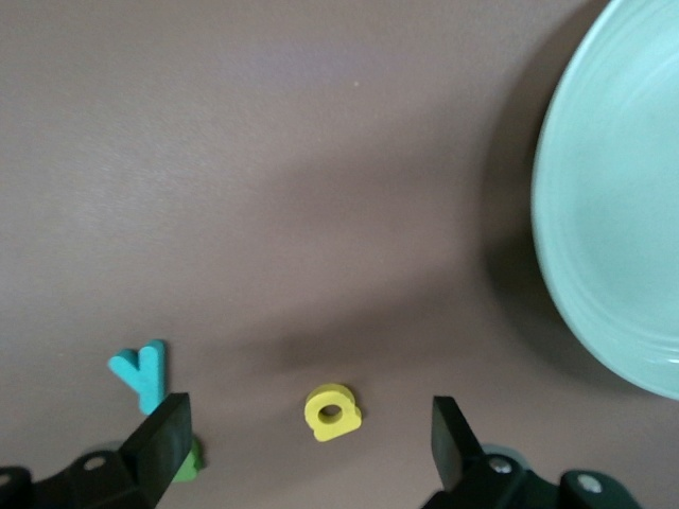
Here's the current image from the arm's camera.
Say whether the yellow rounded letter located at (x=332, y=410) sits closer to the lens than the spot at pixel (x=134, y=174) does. No.
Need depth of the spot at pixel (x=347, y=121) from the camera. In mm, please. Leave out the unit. 174
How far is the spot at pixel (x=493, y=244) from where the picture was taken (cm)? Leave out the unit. 18.7
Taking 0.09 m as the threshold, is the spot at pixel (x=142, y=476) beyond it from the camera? Yes.
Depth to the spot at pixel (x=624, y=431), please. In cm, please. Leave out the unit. 21.1
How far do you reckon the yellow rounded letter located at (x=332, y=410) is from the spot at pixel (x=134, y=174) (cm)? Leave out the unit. 14.3
